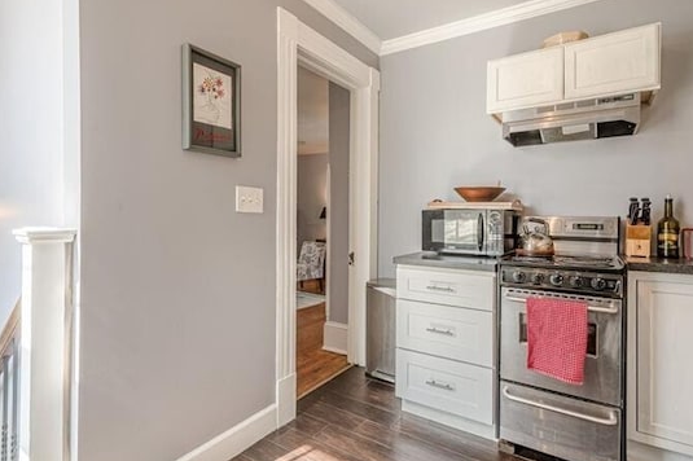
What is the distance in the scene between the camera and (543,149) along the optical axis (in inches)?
99.2

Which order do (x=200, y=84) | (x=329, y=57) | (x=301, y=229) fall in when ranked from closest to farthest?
1. (x=200, y=84)
2. (x=329, y=57)
3. (x=301, y=229)

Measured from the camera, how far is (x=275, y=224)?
215 cm

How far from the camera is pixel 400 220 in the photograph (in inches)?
122

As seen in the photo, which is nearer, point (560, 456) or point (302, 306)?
point (560, 456)

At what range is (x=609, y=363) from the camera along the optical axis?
1.71 meters

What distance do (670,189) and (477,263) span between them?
4.04 ft

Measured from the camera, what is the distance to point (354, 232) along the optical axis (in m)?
3.17

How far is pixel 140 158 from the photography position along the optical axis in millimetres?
1497

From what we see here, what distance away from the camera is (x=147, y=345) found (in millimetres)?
1535

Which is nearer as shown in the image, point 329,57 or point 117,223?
point 117,223

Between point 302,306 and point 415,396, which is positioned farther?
point 302,306

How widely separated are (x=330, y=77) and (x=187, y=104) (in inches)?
54.7

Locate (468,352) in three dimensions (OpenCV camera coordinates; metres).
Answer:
(0.69, 0.69, 2.08)

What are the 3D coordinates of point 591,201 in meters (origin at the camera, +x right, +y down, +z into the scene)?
(1.58, -0.19, 2.37)

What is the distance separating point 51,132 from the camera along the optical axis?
1.61m

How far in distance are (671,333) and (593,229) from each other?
766 mm

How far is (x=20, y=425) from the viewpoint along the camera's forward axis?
136cm

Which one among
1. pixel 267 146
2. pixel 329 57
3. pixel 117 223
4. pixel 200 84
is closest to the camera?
pixel 117 223

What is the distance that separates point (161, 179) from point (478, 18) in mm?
2471

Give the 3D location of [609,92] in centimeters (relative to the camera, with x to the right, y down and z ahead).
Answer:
(140, -74, 196)

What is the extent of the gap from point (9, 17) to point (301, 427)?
9.43 feet

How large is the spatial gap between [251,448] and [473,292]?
147 centimetres
